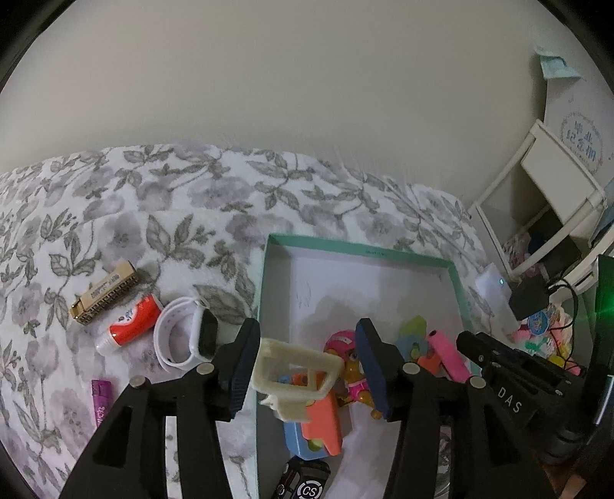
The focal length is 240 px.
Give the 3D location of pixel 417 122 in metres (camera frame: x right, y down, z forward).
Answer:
(0.184, -0.234, 0.307)

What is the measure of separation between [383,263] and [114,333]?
0.889 feet

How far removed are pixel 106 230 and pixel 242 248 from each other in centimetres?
16.6

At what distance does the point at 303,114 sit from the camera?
0.987ft

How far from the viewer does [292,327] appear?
197mm

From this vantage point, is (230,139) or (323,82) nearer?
(323,82)

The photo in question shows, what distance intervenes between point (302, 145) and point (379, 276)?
0.767 feet

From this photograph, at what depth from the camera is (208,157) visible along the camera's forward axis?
0.944ft

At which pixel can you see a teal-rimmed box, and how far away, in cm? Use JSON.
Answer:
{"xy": [459, 284], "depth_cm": 24.2}

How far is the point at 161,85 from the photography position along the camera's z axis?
223 millimetres

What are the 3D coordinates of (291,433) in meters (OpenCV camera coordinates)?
(-0.011, 0.121, 0.138)

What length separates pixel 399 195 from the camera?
0.35 m

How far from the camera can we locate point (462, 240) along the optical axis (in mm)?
344

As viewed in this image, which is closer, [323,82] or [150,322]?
[150,322]

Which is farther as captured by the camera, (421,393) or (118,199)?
(118,199)

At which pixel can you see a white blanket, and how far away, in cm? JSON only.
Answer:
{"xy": [161, 199], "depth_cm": 23.3}

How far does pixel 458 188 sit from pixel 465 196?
40 mm

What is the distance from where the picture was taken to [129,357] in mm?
145

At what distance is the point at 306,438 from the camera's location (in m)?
0.13
